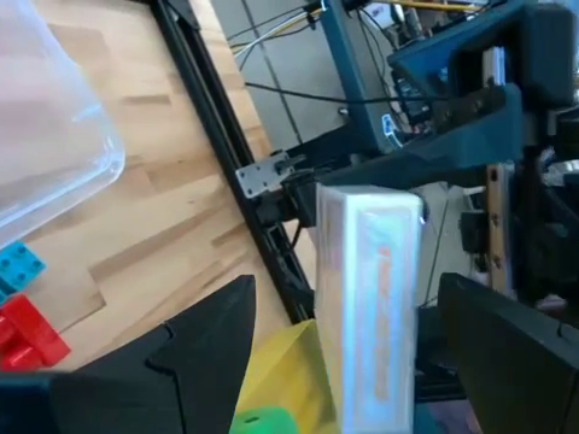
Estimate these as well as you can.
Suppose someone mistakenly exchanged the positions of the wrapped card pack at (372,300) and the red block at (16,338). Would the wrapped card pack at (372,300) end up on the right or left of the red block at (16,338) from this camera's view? left
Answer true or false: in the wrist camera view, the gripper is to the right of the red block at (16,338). true
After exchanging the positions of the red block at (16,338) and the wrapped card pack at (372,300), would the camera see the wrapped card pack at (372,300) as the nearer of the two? no
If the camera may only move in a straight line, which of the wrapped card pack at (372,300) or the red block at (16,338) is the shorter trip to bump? the wrapped card pack
